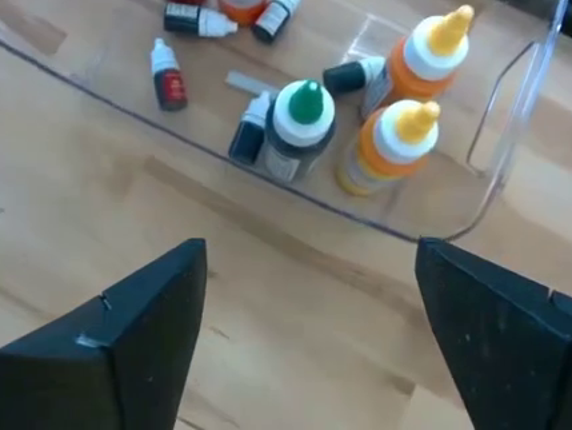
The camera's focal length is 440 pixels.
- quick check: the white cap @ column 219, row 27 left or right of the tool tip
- I'm going with left.
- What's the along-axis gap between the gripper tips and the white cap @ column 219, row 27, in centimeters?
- 21.6 cm or so.
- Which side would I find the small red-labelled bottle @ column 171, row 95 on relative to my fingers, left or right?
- Going by the photo, left.
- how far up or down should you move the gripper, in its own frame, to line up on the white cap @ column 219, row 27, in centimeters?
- Shift 5.6 cm up.
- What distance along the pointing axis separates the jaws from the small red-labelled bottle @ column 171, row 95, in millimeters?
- Around 182 mm forward.
